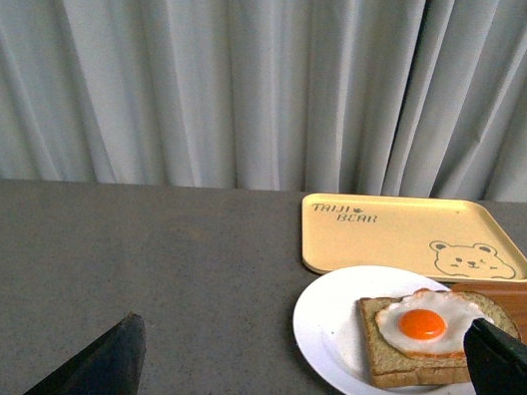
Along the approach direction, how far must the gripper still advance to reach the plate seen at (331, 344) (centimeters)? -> 22.5
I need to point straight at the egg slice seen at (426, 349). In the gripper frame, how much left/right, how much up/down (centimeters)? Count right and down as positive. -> [14.1, 20.0]
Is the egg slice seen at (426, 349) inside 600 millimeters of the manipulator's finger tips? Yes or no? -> Yes.
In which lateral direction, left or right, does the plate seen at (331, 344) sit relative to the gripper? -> right
